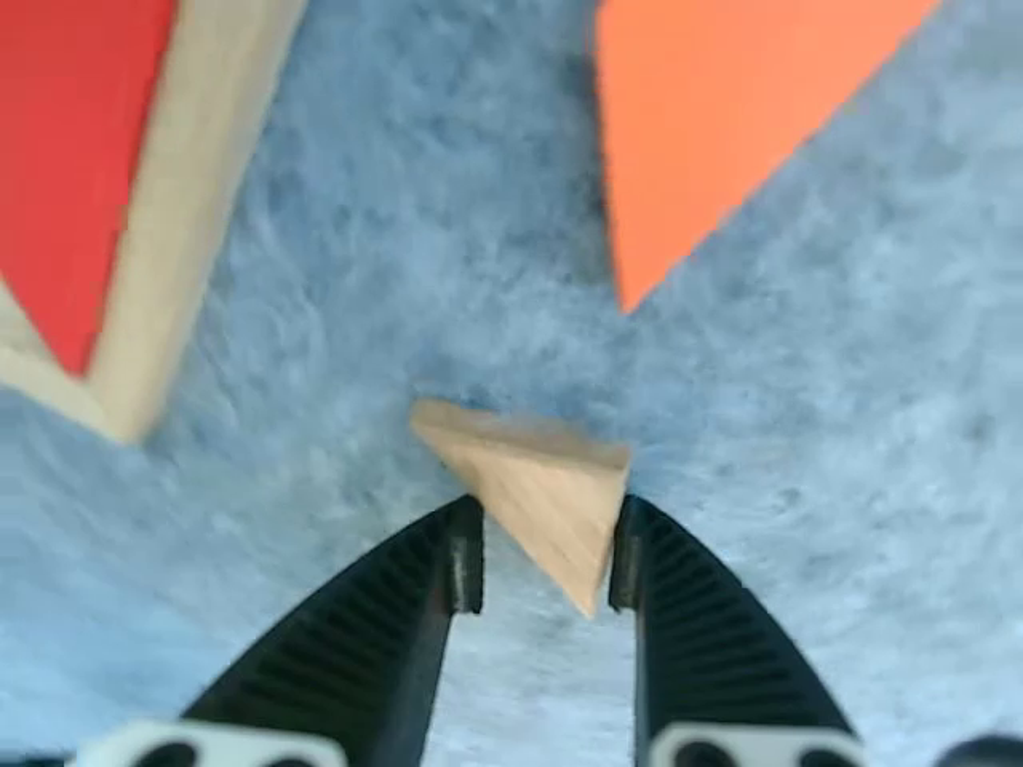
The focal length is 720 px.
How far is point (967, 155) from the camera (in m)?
0.084
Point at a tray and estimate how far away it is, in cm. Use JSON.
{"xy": [183, 242], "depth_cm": 9.6}
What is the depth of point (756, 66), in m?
0.073
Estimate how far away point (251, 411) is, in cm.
12.2
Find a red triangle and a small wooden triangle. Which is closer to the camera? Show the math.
Red triangle: at (74, 146), depth ~ 9.0 cm
Small wooden triangle: at (534, 488), depth ~ 11.2 cm
Depths: 9.0 < 11.2
Answer: red triangle
